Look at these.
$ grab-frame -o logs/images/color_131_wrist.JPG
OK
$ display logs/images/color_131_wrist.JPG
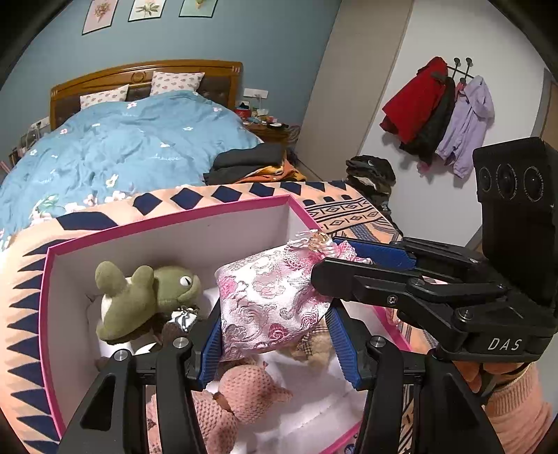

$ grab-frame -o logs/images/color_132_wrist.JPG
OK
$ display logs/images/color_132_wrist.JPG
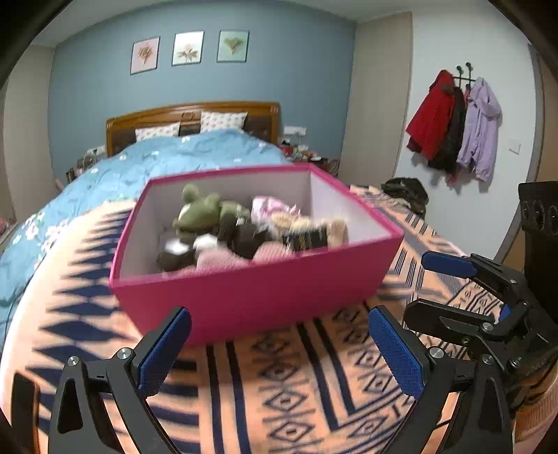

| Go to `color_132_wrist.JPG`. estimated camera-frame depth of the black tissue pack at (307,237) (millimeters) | 273 |
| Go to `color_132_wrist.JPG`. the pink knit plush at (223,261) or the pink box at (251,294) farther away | pink knit plush |
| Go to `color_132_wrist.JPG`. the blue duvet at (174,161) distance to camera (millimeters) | 991 |
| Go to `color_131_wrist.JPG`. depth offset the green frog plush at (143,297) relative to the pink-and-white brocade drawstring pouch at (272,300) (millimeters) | 67 |
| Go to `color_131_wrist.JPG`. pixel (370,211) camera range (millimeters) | 505 |
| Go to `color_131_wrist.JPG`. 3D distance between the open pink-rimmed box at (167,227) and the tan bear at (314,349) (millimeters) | 201 |
